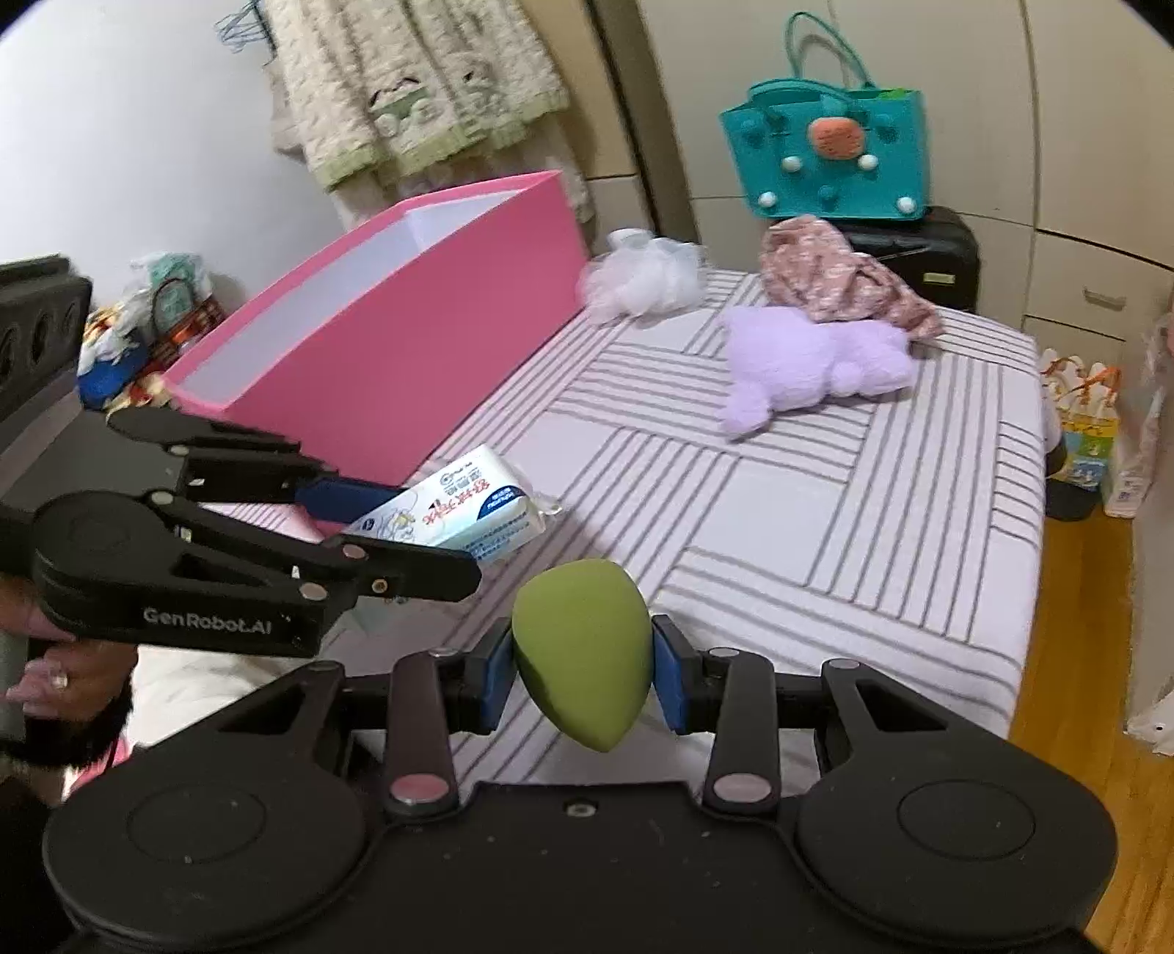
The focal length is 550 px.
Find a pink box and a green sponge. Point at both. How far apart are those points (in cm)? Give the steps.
Pink box: at (381, 343), depth ≈ 27.2 cm
Green sponge: at (580, 617), depth ≈ 13.7 cm
Offset in the image plane ≈ 15.7 cm
Depth offset = 27.2 - 13.7 = 13.5 cm
Distance = √(offset in the image plane² + depth offset²) = √(15.7² + 13.5²) = 20.7 cm
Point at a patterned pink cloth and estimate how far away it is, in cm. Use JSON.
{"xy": [813, 269], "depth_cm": 24.4}
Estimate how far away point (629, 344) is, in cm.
34.5
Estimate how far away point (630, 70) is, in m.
0.930
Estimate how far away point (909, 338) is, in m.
0.248
